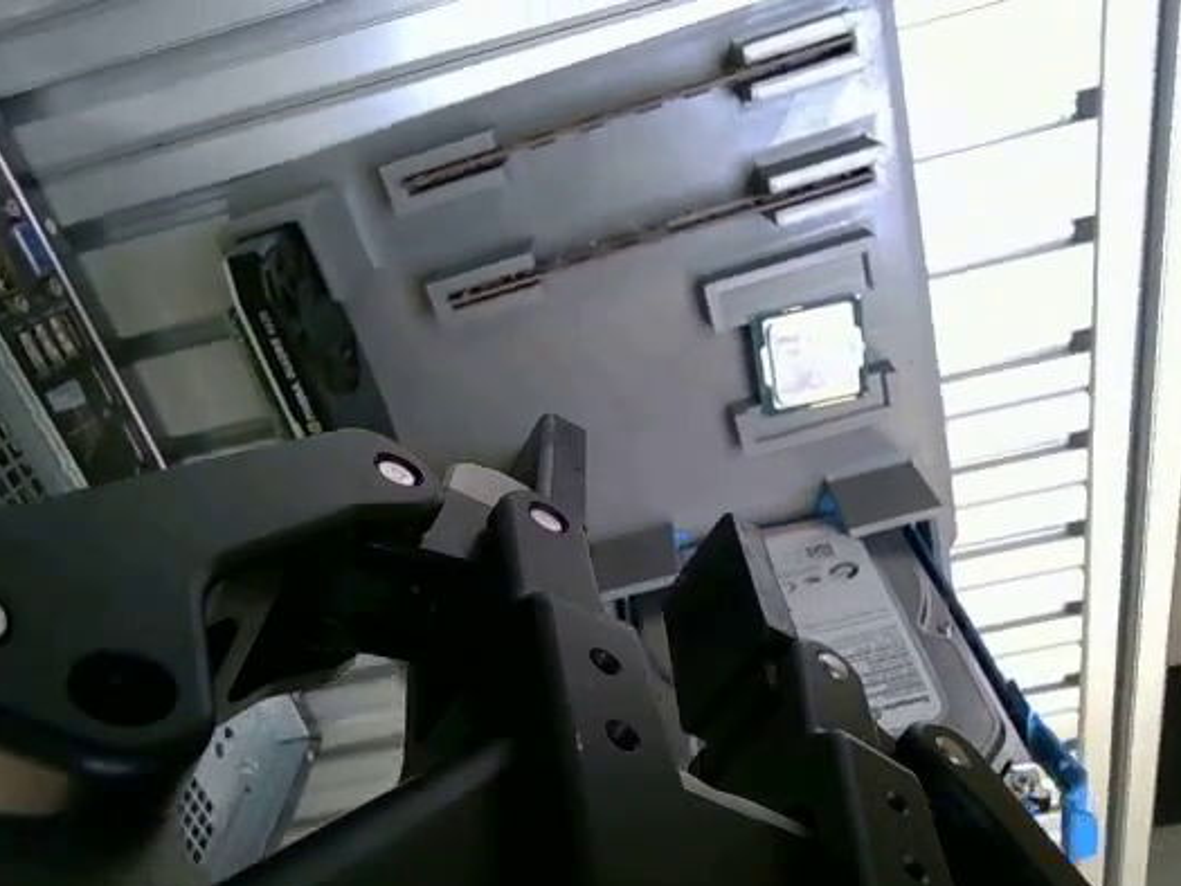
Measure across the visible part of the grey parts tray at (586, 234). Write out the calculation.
True size ≈ 16.0 cm
Opposite edges: (607, 58), (664, 522)
Size in pixels = √((664 − 607)² + (522 − 58)²) = 467 px
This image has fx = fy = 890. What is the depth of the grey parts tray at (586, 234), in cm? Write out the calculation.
Depth = focal length × true size / size in pixels = 890 × 16.0 / 467 = 30.5 cm
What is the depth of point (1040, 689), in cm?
39.9
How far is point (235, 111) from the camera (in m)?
0.277
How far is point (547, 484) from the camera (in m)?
0.126
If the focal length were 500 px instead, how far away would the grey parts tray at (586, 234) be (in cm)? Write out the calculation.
Depth = focal length × true size / size in pixels = 500 × 16.0 / 467 = 17.1 cm
